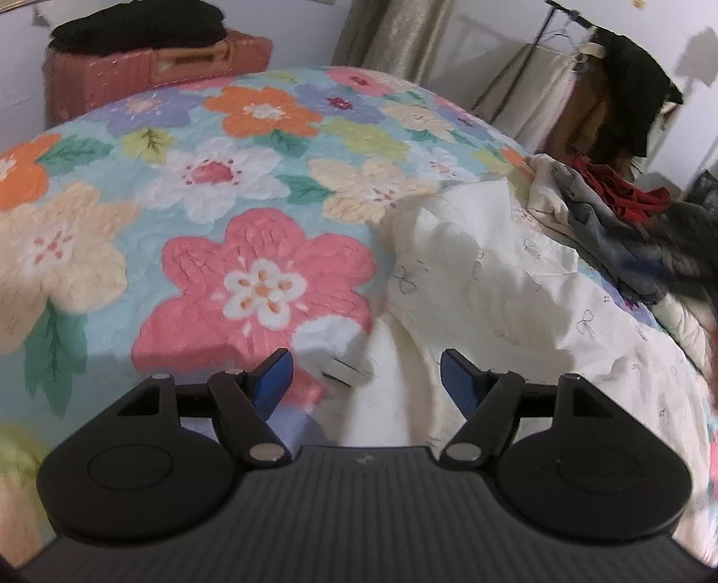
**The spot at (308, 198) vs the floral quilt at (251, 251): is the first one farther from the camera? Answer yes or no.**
yes

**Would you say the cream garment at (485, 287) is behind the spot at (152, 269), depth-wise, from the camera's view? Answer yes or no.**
yes

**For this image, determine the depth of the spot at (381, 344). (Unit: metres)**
0.216 m

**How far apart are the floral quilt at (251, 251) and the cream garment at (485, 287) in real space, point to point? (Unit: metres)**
0.176 m

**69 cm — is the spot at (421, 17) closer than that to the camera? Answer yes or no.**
no

